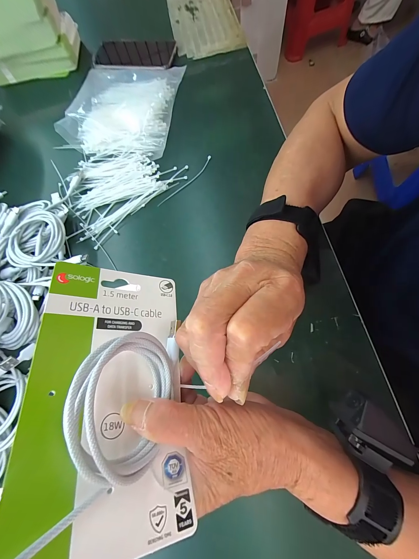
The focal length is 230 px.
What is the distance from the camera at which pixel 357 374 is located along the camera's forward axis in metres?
0.26

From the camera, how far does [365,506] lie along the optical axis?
0.16 m

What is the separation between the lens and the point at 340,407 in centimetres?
19.5

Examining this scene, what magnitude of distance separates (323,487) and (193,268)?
10.00 inches

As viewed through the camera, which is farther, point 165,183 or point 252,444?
point 165,183

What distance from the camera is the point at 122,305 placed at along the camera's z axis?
193mm

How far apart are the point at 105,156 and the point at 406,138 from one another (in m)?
0.40

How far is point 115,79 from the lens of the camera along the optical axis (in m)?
0.42

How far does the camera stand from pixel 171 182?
1.187ft

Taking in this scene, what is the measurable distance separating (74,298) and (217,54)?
498mm

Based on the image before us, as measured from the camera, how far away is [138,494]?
138mm

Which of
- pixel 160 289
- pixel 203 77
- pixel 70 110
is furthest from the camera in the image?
pixel 203 77

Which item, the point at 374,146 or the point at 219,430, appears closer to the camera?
the point at 219,430

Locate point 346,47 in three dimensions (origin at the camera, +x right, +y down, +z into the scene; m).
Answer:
(0.701, -1.186, 1.192)

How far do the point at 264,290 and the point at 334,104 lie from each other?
0.27m

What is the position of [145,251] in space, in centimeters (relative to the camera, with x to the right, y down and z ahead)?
(-9.3, -4.0, 34.0)

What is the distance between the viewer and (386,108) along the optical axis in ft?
0.75

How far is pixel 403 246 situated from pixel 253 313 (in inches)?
10.31

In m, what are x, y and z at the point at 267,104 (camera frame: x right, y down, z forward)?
(0.095, -0.288, 0.382)

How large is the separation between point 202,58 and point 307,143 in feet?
1.04

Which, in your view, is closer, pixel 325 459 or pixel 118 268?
pixel 325 459

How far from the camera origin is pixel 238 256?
0.24 meters

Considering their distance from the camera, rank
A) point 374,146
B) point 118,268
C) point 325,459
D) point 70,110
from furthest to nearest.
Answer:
point 70,110 > point 118,268 > point 374,146 > point 325,459
